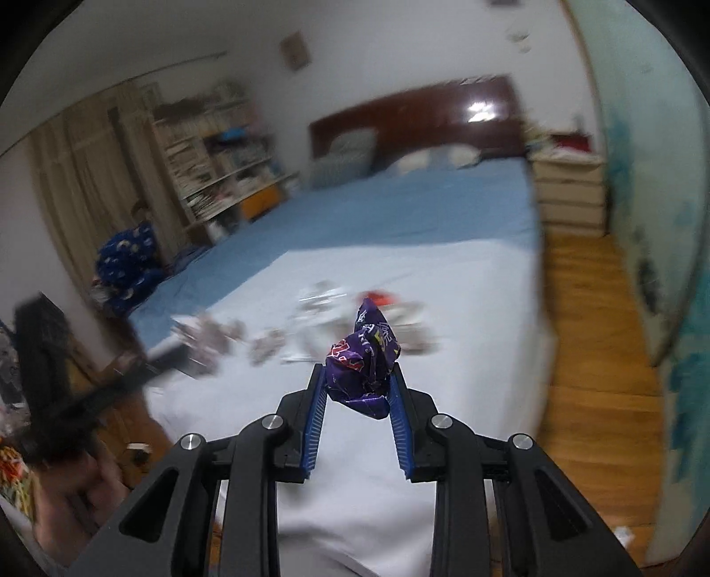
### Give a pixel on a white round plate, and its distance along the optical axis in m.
I don't see the white round plate anywhere in the frame.

